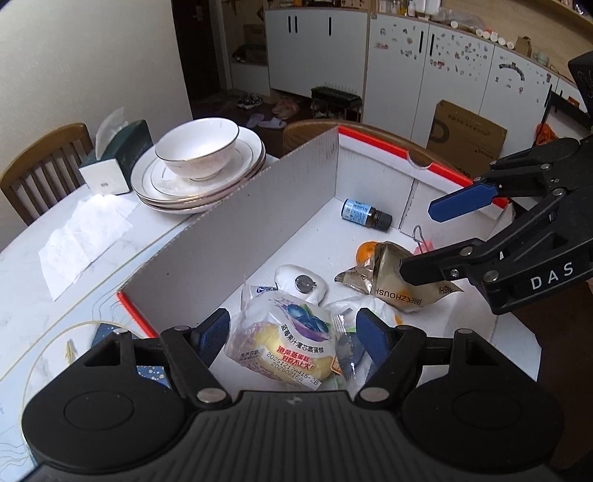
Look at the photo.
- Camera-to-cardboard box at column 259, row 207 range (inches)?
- 10.1 inches
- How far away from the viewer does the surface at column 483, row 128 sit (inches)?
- 46.3 inches
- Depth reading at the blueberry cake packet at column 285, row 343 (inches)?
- 5.4 inches
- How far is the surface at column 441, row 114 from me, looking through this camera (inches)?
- 51.1 inches
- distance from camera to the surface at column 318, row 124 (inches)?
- 19.3 inches
